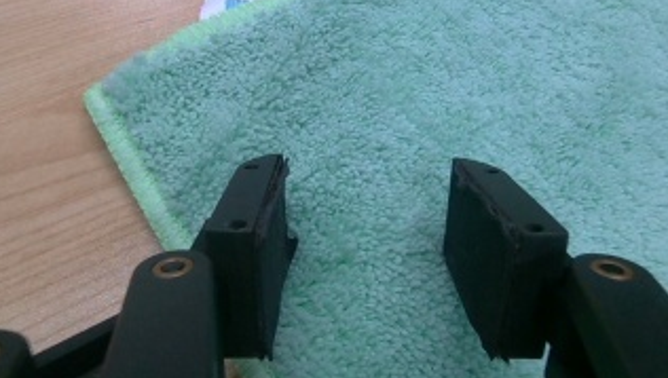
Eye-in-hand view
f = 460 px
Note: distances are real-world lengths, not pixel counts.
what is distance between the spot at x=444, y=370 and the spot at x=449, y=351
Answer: 4 millimetres
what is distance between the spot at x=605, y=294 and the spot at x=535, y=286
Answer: 11 millimetres
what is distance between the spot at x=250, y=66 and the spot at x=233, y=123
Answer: 19 millimetres
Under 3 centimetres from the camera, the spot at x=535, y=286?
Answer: No
